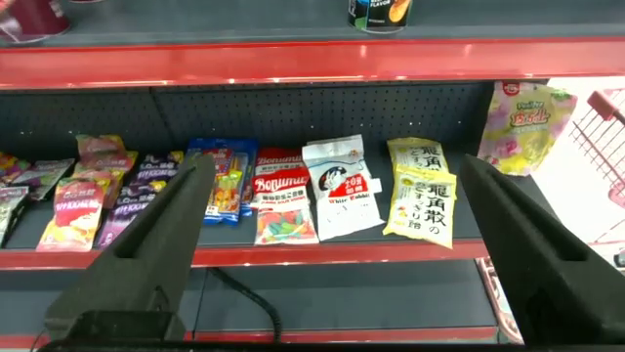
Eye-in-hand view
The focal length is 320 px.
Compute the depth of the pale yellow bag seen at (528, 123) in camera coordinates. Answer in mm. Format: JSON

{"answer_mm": 691}

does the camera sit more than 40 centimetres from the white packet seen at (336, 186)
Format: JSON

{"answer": true}

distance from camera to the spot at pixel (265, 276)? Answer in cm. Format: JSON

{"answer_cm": 100.3}

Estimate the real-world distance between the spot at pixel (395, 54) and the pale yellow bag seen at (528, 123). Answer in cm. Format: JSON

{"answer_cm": 52.9}

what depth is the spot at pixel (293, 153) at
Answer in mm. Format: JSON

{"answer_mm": 793}

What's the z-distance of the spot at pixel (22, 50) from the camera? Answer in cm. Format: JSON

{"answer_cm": 32.9}

